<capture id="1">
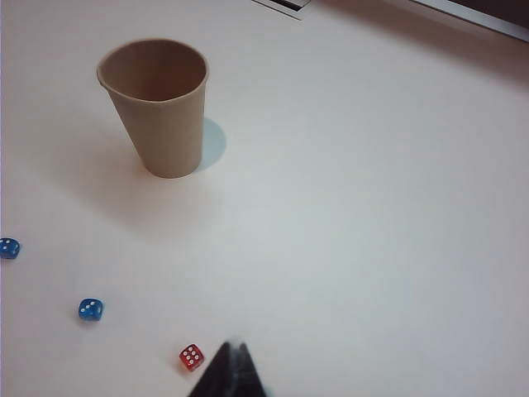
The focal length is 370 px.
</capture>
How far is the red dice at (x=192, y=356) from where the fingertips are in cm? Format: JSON {"answer_cm": 15.9}
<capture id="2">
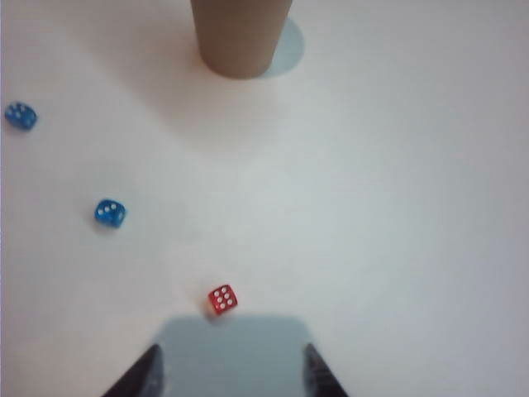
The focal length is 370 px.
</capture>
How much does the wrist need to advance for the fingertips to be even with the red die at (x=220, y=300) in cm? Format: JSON {"answer_cm": 6.9}
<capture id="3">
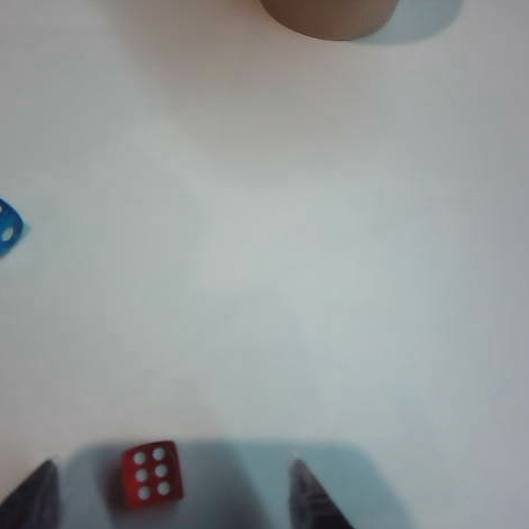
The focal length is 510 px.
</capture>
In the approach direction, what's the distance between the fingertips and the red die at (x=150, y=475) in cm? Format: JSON {"answer_cm": 0.5}
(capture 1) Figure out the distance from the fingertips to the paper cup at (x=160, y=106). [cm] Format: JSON {"answer_cm": 19.7}
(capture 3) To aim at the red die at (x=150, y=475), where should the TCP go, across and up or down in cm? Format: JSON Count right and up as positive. {"right_cm": -0.6, "up_cm": -1.2}
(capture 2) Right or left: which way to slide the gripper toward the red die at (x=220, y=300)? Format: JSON {"answer": "left"}
